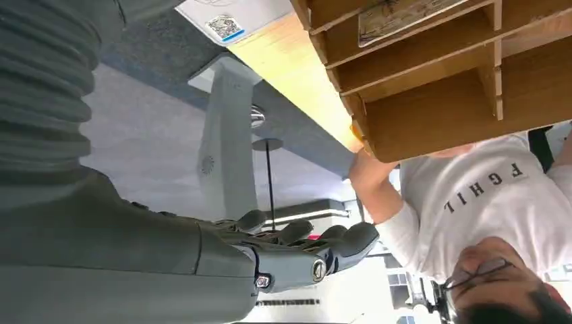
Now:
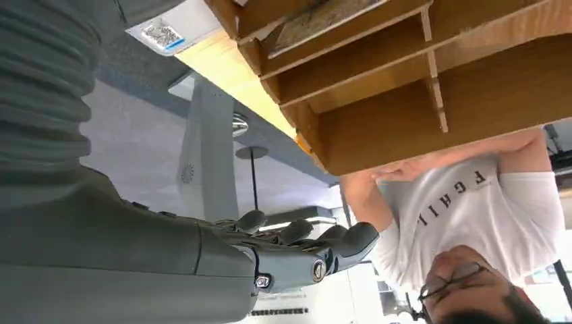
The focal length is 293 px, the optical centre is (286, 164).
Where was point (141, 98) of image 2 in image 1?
[161, 90]
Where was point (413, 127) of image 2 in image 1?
[465, 116]
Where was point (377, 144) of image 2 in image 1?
[427, 132]
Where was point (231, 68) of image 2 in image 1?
[276, 59]
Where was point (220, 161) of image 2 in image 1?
[240, 153]
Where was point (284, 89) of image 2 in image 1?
[344, 78]
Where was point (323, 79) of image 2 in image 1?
[385, 68]
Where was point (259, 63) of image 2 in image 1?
[325, 52]
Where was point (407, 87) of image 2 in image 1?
[458, 76]
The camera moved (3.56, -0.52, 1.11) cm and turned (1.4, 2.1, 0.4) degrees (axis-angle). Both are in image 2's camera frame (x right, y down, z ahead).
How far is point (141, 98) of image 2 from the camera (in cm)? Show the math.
In image 1: (161, 90)
Lens distortion: small
With the camera's turn undone = (161, 90) rotated by (-1.4, -2.1, -0.4) degrees = (148, 97)
Shift in x = 148 - 141 = 7 px, too small to triangulate
Depth ~ 156.7 cm
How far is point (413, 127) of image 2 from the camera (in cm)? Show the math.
In image 1: (465, 116)
Lens distortion: small
With the camera's turn undone = (465, 116) rotated by (-1.4, -2.1, -0.4) degrees = (450, 123)
Shift in x = 450 - 413 = 37 px
Pixels from centre = 450 - 286 = 164 px
Depth = (focal length * move right - pixels from centre * move ahead) / shift = (293 * 3.56 - 164 * 1.11) / 37 = (1043.08 - 182.04) / 37 = 861.04 / 37 = 23.3 cm
